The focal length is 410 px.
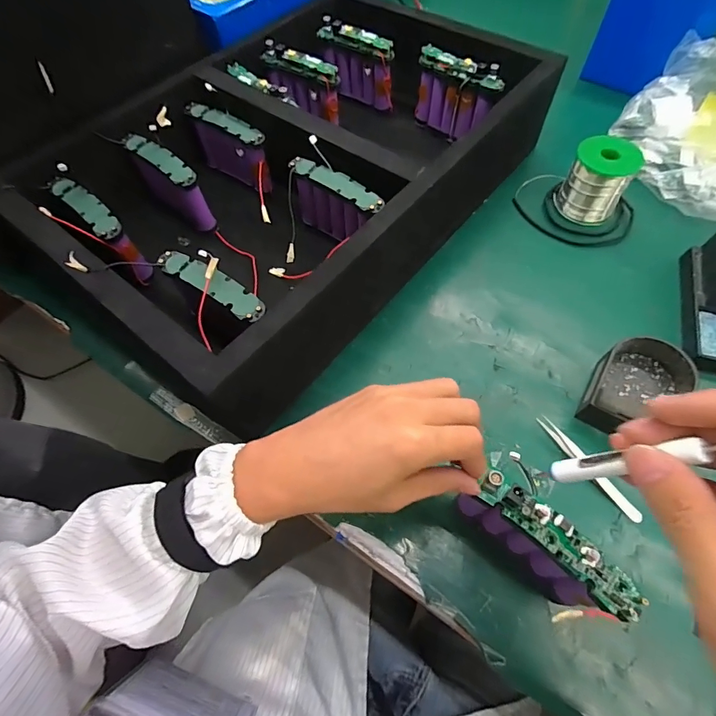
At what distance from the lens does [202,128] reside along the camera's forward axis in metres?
0.48

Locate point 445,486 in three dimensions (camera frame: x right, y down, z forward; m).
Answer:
(0.055, 0.081, 0.258)

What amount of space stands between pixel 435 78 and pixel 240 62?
24.5cm

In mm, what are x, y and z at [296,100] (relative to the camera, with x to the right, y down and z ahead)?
(-82, -346, 549)

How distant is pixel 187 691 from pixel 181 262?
341 mm

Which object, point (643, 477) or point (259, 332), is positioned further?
point (259, 332)

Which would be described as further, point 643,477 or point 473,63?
point 473,63

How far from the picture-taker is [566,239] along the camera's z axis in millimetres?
492

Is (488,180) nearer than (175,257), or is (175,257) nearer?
(175,257)

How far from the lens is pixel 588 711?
0.28m

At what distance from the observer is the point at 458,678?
448mm

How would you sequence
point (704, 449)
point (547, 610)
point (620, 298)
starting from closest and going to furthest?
point (704, 449)
point (547, 610)
point (620, 298)

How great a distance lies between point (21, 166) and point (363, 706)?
23.77 inches

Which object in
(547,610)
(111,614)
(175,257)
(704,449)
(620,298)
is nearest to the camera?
(704,449)

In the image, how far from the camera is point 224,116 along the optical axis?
0.47m

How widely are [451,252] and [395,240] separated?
13.6cm

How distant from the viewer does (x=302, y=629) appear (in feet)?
1.39

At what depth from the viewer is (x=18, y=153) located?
39.4 cm

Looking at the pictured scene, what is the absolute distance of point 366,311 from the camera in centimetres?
41.1

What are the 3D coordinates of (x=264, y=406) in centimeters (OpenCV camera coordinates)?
(-8.3, 4.3, 36.2)

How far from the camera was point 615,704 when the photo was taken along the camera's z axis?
0.28m

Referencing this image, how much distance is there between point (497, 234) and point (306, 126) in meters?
0.25

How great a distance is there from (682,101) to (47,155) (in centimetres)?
75.8
